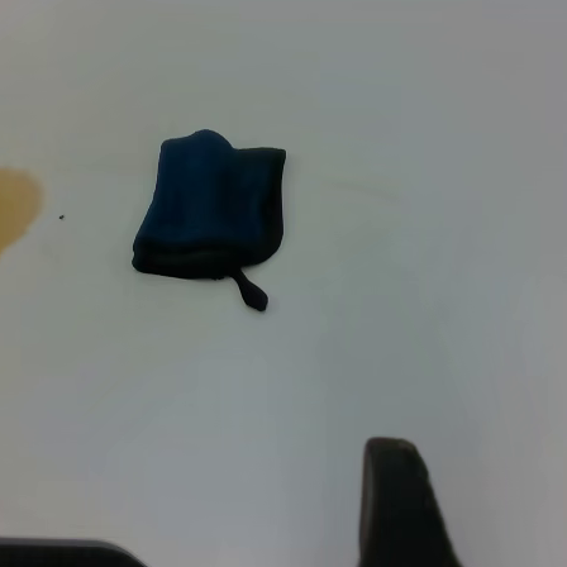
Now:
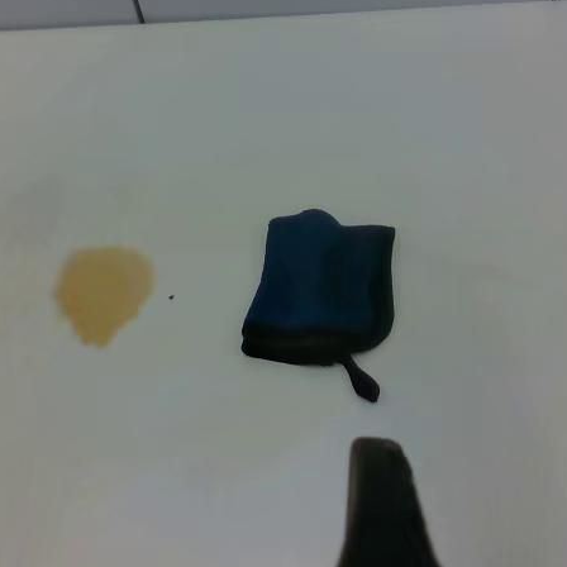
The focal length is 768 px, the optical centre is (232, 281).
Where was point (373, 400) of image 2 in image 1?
[262, 309]
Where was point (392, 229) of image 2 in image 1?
[283, 152]
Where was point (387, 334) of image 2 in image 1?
[277, 249]
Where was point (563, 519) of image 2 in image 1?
[436, 411]
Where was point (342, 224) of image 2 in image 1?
[234, 147]
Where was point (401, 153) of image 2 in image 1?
[293, 81]
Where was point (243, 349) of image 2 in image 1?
[134, 265]
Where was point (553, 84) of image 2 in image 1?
[437, 18]
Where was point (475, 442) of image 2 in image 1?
[356, 345]
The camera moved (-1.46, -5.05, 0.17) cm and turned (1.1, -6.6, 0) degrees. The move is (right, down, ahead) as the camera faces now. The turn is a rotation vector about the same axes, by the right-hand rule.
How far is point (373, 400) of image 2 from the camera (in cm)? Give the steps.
Match in image 1: (262, 309)
Lens distortion: small
With the camera's turn undone = (262, 309) rotated by (-1.1, 6.6, 0) degrees = (351, 324)
Shift in y = 324 − 400 = -76 px
Pixels from centre = 324 − 281 = 43 px
Depth = (focal length × move down − pixels from centre × move ahead) ÷ shift = (768 × (-5.05) − 43 × 0.17) ÷ (-76) = (-3878.4 − 7.31) ÷ (-76) = -3885.71 ÷ (-76) = 51.1 cm
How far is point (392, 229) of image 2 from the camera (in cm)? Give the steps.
Match in image 1: (283, 152)
Lens distortion: small
With the camera's turn undone = (283, 152) rotated by (-1.1, 6.6, 0) degrees = (373, 165)
Shift in y = 165 − 229 = -64 px
Pixels from centre = 165 − 281 = -116 px
Depth = (focal length × move down − pixels from centre × move ahead) ÷ shift = (768 × (-5.05) − (-116) × 0.17) ÷ (-64) = (-3878.4 − (-19.72)) ÷ (-64) = -3858.68 ÷ (-64) = 60.3 cm
